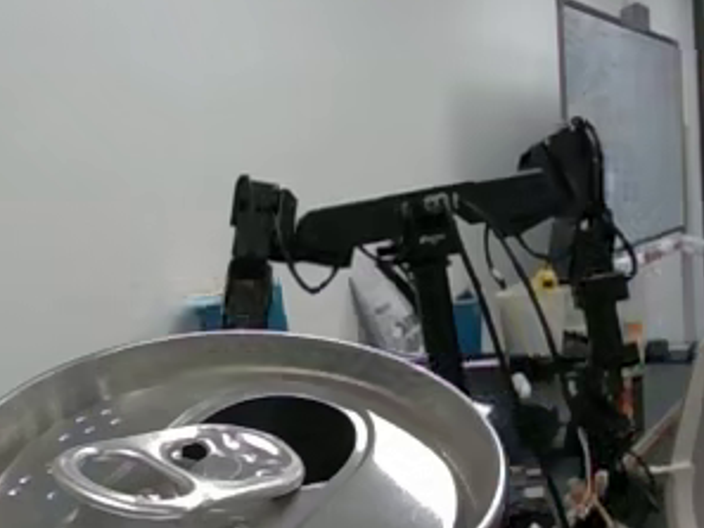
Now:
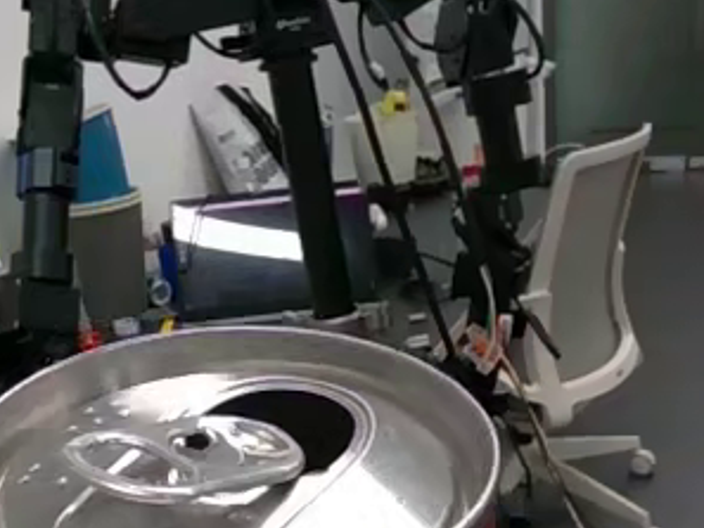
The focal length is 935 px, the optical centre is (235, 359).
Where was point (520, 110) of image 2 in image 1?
[620, 303]
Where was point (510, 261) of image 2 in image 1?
[614, 427]
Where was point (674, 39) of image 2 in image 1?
out of view
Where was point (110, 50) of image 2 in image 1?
[292, 256]
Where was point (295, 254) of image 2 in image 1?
hidden
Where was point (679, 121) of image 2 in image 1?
out of view
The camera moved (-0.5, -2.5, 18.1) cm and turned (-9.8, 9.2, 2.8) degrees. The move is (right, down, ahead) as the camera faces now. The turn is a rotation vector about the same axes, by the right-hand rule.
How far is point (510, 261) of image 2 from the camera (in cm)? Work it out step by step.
Match in image 1: (614, 427)
Lens distortion: small
Without the rotation = (614, 427) rotated by (9.8, -9.2, -2.8) degrees = (448, 253)
Disparity in x = 448 - 510 = -62 px
Pixels from centre = 448 - 235 = 213 px
Depth = (focal length * move right - pixels from centre * move ahead) / disparity = (935 * (-0.5) - 213 * 18.1) / (-62) = (-467.5 - 3855.3) / (-62) = -4322.8 / (-62) = 69.7 cm
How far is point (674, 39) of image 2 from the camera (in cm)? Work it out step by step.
Match in image 1: out of view, so can't triangulate
Depth ~ 596.0 cm
